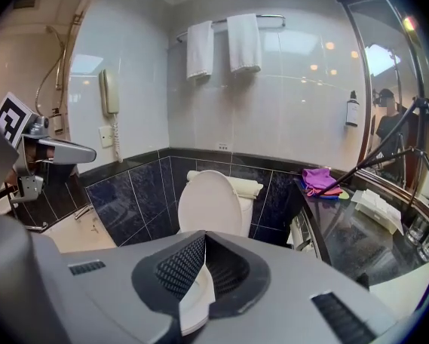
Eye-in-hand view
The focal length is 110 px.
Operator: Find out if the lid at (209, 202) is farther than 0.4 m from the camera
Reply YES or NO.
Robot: YES.
